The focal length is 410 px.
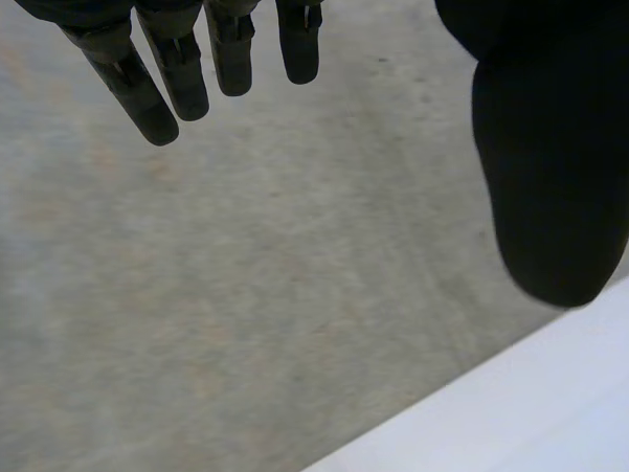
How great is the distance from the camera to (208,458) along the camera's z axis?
18.96 inches

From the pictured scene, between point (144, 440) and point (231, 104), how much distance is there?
41.9 centimetres

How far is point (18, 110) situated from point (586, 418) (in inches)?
27.25

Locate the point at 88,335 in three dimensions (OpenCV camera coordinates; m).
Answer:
(-0.264, 0.116, 0.474)

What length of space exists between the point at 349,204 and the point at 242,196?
13.7cm

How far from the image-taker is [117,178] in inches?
19.46

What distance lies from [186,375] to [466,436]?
31.7 cm

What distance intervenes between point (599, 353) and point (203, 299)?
450 millimetres

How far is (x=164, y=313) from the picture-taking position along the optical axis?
1.600 ft

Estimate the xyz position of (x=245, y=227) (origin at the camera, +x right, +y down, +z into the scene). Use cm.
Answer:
(-8.6, -1.0, 51.0)

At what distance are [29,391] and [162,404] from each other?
0.15 m

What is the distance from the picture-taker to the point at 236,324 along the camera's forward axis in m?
0.50

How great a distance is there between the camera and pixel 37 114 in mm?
491

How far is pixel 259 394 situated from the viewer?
49.6cm

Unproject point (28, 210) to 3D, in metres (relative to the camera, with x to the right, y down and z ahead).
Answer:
(-0.337, -0.030, 0.479)

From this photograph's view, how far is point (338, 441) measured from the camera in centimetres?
50.7

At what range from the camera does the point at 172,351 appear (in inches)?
19.11

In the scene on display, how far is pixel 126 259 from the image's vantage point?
487 millimetres
